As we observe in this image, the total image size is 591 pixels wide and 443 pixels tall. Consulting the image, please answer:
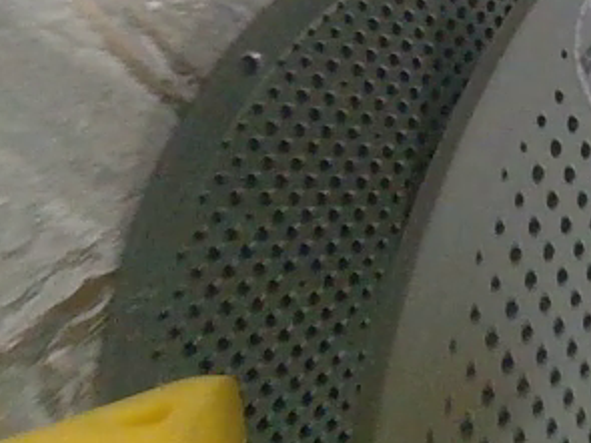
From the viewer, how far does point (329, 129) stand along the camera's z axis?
0.155 metres

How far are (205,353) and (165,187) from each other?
0.030 meters

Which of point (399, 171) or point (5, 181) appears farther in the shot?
point (399, 171)

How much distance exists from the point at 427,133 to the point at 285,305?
0.155 feet

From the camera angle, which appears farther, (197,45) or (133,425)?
(197,45)

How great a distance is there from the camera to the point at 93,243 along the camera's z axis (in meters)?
0.135

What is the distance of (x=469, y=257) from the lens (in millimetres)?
88

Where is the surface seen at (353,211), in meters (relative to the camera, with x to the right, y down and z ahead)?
(0.012, -0.002, 0.159)

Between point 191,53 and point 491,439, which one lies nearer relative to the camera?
point 491,439

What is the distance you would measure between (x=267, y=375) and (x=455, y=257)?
0.240 feet

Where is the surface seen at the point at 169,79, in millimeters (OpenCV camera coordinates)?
(-21, -25, 138)

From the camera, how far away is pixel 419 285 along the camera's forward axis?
0.084 m

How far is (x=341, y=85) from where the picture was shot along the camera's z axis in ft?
0.511

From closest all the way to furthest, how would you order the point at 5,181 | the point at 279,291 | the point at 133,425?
the point at 133,425
the point at 5,181
the point at 279,291

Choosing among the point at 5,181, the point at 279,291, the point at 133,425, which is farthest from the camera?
the point at 279,291

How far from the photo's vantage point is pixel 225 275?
147 millimetres

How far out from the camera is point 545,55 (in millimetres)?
93

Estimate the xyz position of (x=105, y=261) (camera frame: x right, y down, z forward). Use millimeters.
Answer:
(-30, 6, 136)

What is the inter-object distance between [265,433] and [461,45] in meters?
0.091

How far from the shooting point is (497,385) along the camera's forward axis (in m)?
0.093

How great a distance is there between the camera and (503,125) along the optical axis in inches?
3.54

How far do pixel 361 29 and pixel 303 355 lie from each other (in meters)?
0.065

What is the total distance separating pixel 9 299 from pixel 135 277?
19 millimetres
